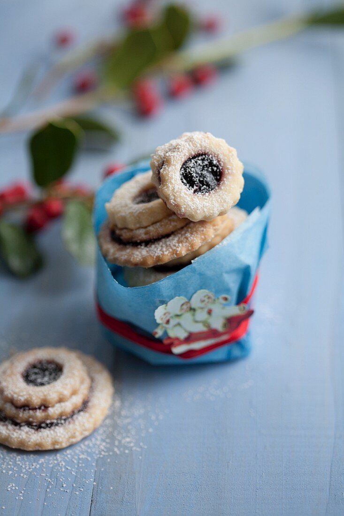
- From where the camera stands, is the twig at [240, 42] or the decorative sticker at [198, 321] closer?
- The decorative sticker
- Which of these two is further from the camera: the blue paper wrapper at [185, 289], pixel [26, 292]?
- Pixel [26, 292]
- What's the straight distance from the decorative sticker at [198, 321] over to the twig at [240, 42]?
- 11.1 inches
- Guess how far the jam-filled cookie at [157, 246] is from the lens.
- 14.5 inches
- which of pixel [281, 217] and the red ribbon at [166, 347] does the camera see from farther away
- Pixel [281, 217]
